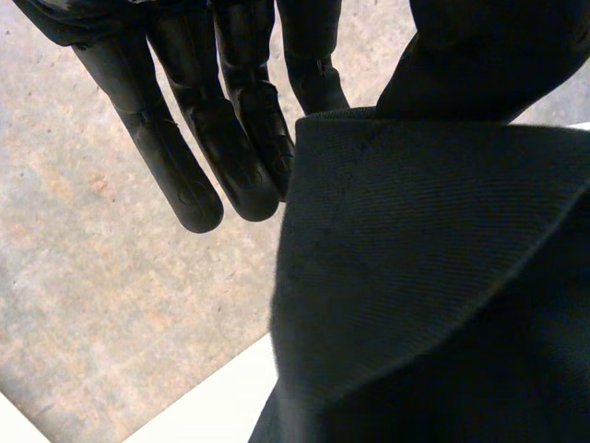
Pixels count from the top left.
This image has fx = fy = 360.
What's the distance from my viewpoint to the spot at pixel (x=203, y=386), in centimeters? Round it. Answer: about 68 centimeters
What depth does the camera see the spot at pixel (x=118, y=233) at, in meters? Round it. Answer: about 0.63 meters
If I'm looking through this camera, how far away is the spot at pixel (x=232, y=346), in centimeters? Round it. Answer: about 71 centimeters
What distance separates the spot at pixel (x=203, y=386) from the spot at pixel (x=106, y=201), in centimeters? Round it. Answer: about 38 centimeters
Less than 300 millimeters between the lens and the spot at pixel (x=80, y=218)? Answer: nope
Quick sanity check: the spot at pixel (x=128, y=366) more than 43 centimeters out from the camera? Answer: yep
